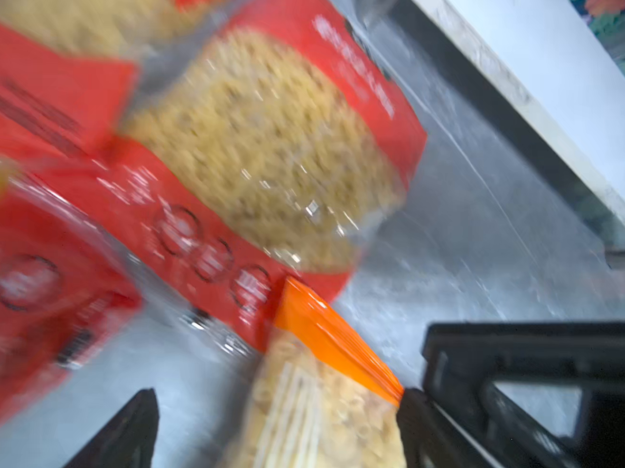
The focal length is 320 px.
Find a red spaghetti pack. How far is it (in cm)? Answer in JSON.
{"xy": [251, 181], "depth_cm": 17.4}
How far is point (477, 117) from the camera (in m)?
0.355
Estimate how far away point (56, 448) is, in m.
0.144
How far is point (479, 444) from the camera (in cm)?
7.3
